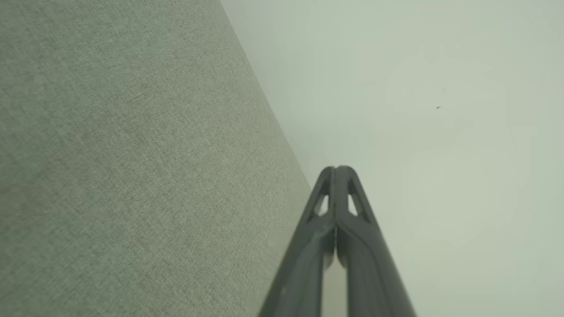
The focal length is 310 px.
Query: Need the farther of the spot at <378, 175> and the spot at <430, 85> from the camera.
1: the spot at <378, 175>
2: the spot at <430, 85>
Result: 1
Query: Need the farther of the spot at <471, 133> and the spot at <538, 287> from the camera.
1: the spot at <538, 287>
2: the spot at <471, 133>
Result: 1
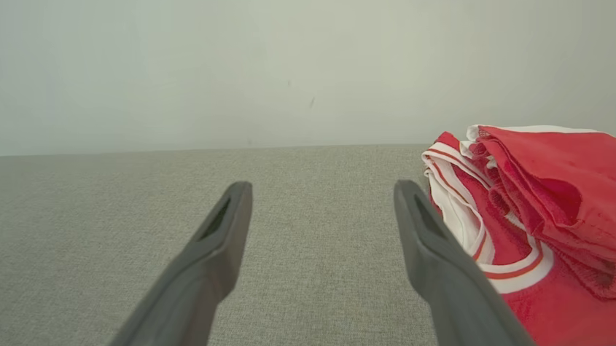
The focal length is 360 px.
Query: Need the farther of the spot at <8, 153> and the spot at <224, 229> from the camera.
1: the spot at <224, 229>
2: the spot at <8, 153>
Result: 2
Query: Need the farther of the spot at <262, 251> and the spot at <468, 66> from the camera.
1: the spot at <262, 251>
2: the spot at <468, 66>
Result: 2
